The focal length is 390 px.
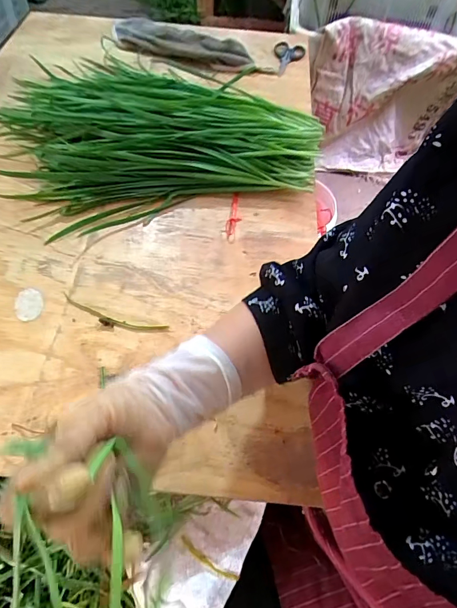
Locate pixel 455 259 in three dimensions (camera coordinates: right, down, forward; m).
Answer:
(0.119, -0.023, 0.205)

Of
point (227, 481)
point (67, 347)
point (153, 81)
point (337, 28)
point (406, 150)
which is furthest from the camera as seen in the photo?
point (406, 150)

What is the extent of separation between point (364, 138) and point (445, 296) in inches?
58.37

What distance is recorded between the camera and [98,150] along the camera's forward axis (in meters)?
0.570

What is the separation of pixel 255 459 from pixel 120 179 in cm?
42.4

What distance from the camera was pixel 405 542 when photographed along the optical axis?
0.240m

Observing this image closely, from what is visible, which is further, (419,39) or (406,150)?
(406,150)

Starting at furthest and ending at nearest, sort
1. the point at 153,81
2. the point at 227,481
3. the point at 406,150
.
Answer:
the point at 406,150, the point at 153,81, the point at 227,481

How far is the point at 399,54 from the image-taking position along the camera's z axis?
1.308 m

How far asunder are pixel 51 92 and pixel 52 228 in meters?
0.329

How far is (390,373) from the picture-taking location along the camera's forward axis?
0.799 feet

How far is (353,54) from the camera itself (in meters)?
1.328

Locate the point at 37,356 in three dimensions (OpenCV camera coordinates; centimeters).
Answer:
(-21.3, 5.9, 43.7)

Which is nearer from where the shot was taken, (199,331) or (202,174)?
(199,331)

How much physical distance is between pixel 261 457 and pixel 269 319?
147 mm

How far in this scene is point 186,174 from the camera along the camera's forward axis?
573 millimetres

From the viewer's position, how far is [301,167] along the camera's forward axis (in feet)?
1.929

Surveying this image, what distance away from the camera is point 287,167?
1.911ft

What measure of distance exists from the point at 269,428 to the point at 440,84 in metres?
1.483

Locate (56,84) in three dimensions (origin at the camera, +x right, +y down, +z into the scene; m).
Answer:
(-0.312, -0.400, 0.712)

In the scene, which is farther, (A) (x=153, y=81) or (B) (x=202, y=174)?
(A) (x=153, y=81)

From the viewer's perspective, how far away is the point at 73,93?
0.682 meters

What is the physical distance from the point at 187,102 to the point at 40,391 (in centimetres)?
47.8
